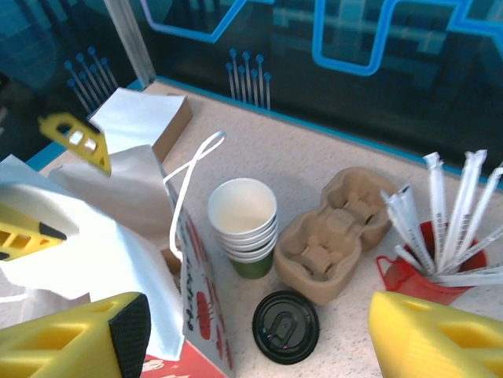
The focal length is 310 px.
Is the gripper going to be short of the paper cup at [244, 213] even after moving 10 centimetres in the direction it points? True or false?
True
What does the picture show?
A speckled counter holds a paper bag, stacked paper cups, a cardboard drink carrier, a black lid and a red bucket of wrapped straws, with yellow gripper parts at the edges.
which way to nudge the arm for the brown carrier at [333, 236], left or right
right
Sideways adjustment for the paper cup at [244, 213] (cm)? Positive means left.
+1.4
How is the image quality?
Slightly soft, with adequate lighting
